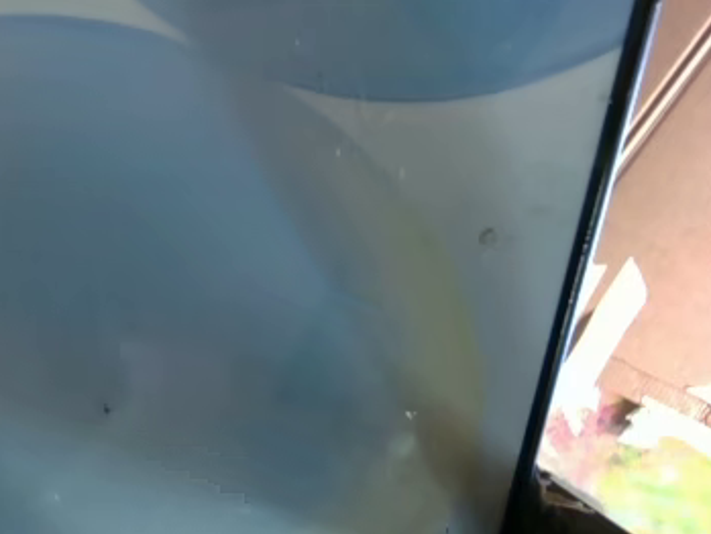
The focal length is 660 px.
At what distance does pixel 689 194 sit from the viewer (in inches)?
35.46

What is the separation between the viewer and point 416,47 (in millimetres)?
64

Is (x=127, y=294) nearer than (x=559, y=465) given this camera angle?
Yes

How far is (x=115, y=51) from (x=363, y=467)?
0.185 ft

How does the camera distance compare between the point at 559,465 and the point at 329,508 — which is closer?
the point at 329,508

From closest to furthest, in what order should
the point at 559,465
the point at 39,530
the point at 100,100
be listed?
the point at 100,100, the point at 39,530, the point at 559,465

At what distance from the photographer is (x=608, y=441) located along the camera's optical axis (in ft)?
3.55

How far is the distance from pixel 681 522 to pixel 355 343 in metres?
1.23

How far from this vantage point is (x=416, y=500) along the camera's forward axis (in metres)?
0.09

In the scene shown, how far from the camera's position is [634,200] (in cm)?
91.3

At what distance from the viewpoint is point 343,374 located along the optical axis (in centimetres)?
7.8

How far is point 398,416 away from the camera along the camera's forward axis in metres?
0.08

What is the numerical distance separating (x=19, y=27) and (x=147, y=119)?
1.5 cm

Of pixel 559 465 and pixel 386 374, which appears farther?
pixel 559 465

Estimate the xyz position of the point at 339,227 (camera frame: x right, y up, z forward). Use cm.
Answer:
(-0.2, 0.4, 7.0)

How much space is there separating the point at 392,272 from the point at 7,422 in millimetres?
50

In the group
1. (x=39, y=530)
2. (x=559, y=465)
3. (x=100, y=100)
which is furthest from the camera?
(x=559, y=465)

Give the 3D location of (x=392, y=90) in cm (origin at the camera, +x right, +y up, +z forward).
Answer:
(0.3, 1.7, 6.5)

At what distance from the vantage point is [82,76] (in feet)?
0.20

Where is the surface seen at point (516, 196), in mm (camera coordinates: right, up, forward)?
(16, 7, 71)

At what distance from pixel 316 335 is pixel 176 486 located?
28 mm

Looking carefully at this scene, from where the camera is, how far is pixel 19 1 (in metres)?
0.06
